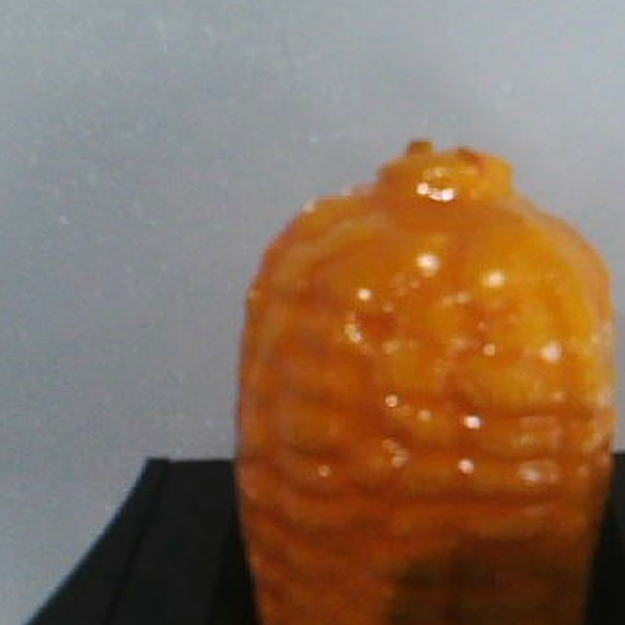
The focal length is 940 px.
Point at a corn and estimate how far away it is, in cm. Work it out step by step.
Position in the image: (426, 411)
Edge pixels: (240, 448), (610, 448)
Span in the image = 610 − 240 = 370 px
Physical span ≈ 3.8 cm
Depth = focal length × physical span / span in the image = 940 × 3.8 / 370 = 9.7 cm
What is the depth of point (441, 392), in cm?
8.9
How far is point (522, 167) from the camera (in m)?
0.15
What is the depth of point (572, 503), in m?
0.09
